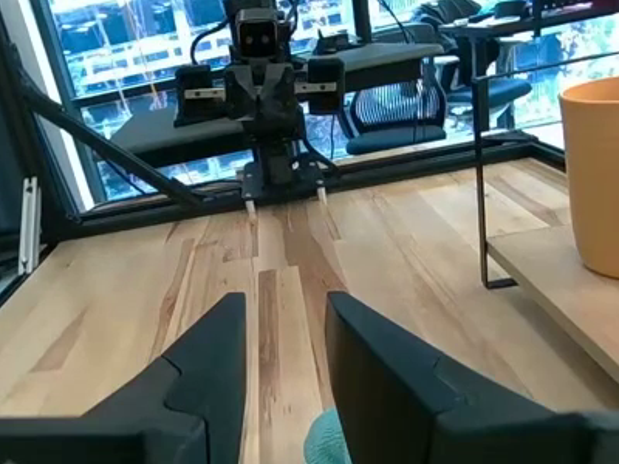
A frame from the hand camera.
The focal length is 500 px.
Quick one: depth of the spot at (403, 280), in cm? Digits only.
50.2
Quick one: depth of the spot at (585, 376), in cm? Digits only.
35.1
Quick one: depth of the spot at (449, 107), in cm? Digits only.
339.3
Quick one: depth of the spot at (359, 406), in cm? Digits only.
8.6
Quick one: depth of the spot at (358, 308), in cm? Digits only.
9.7
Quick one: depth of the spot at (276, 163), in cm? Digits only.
75.7
